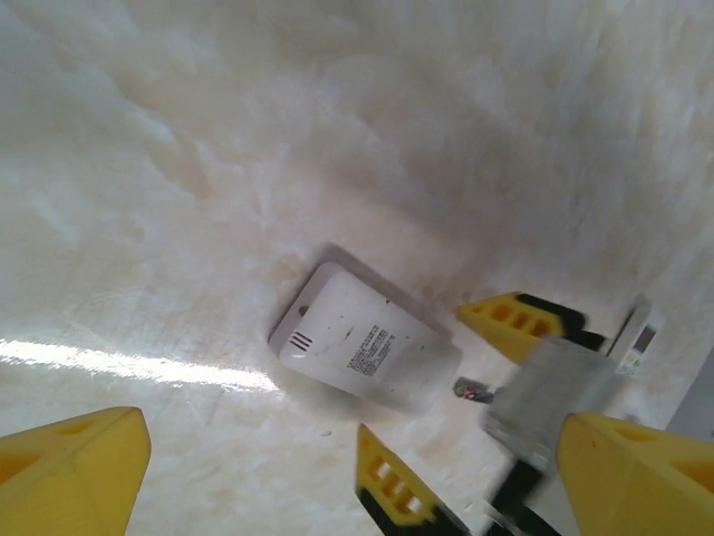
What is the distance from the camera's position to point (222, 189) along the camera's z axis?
175 millimetres

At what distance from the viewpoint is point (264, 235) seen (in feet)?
0.629

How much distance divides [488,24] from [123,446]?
0.235m

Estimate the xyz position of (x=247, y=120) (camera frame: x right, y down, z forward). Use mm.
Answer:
(-40, -59, 170)

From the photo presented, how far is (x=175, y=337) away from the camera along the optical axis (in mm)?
186

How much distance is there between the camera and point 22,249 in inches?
5.71

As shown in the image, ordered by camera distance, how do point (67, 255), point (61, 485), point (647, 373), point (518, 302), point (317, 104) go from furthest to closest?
point (647, 373) > point (518, 302) > point (317, 104) > point (67, 255) > point (61, 485)

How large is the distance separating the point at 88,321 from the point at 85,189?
5.0 cm

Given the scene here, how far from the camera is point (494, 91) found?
0.235 m

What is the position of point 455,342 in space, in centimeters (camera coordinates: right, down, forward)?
(7.1, 4.7, 29.4)

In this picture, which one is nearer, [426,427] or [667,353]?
[426,427]

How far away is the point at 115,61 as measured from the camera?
141 mm

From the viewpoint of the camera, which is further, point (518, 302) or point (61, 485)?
point (518, 302)

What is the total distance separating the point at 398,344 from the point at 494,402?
0.312 feet

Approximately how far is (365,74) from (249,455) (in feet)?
0.643

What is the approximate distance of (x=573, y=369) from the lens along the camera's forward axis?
5.36 inches

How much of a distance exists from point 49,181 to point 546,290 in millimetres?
318

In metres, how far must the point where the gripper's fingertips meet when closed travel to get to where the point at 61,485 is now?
0.053

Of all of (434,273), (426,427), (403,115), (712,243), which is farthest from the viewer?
(712,243)

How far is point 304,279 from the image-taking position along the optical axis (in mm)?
211

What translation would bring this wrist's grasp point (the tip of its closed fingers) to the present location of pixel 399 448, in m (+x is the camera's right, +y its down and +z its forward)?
(0.034, 0.087, 0.208)

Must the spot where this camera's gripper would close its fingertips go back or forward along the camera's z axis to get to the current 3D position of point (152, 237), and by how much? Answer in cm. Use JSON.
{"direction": "forward", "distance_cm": 7.3}

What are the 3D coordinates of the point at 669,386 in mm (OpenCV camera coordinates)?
(443, 159, 600)

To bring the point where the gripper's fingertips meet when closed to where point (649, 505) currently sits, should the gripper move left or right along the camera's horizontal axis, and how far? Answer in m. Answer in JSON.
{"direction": "right", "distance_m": 0.046}

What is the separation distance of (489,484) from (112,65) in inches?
16.47

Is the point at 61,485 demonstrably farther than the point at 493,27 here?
No

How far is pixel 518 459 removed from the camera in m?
0.132
